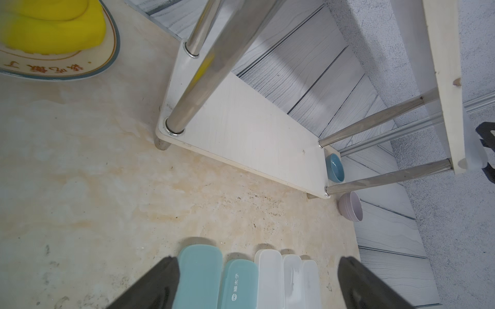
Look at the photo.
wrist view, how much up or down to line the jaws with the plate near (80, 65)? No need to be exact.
9 cm up.
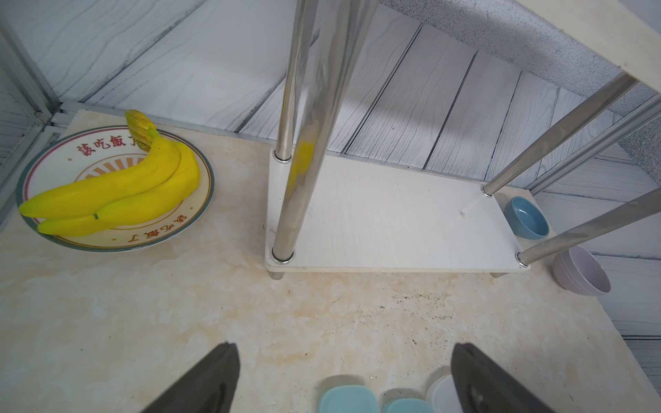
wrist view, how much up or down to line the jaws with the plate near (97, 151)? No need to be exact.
2 cm up.
